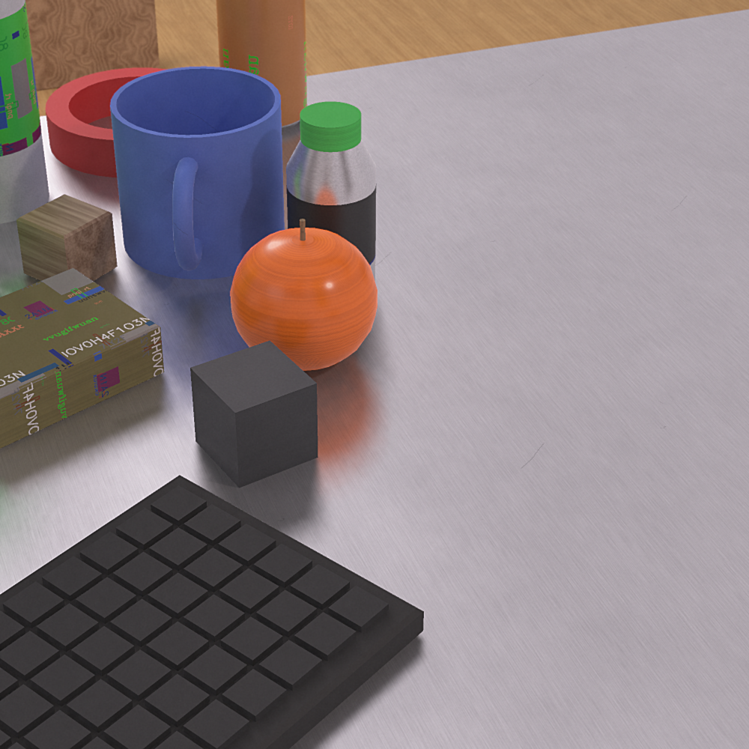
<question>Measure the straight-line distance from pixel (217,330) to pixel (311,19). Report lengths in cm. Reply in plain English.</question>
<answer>Straight line: 296.6 centimeters.</answer>
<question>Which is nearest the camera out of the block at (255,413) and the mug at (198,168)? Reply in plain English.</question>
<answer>Closer: the block</answer>
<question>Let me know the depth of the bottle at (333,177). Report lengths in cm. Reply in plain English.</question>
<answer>Approximately 75.2 centimeters.</answer>
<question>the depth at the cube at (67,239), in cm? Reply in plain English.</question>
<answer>About 77.5 centimeters from the camera.</answer>
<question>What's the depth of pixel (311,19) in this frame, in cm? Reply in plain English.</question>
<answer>Estimated at 362.0 centimeters.</answer>
